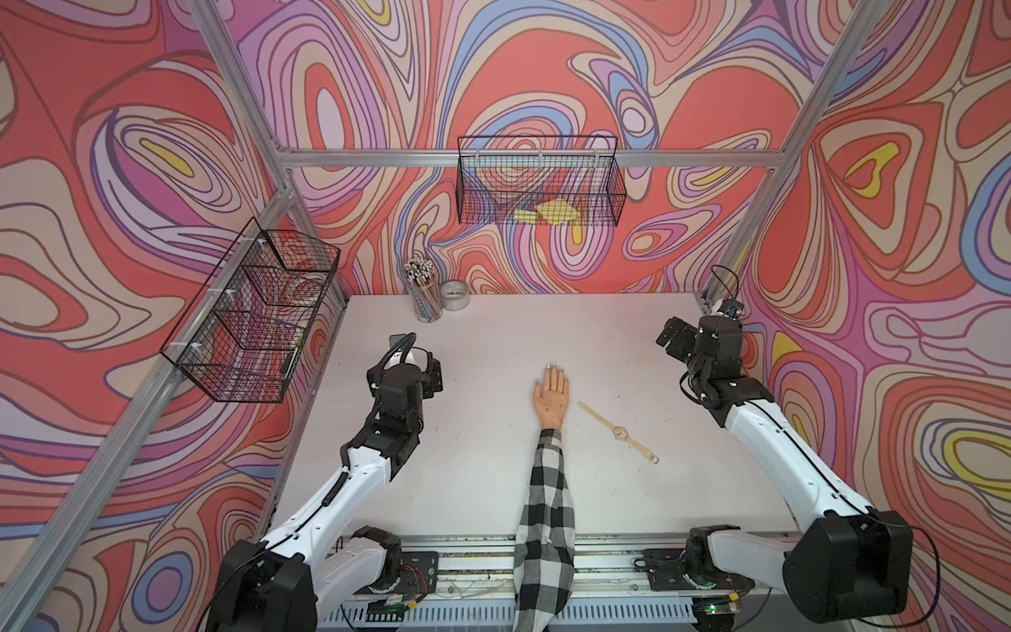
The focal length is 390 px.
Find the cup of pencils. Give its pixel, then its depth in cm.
(423, 281), 104.1 cm
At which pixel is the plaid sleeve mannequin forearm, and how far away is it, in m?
(545, 543), 0.746 m
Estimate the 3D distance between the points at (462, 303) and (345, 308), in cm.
37.4
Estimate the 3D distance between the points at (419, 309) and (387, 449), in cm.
60.8
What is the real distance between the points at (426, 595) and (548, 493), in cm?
29.6
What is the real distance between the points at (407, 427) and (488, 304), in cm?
64.8
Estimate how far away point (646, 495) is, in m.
0.849
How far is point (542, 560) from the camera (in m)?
0.704
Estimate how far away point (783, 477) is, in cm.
48.0
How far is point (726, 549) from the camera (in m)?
0.611
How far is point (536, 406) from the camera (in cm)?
95.5
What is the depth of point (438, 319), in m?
1.164
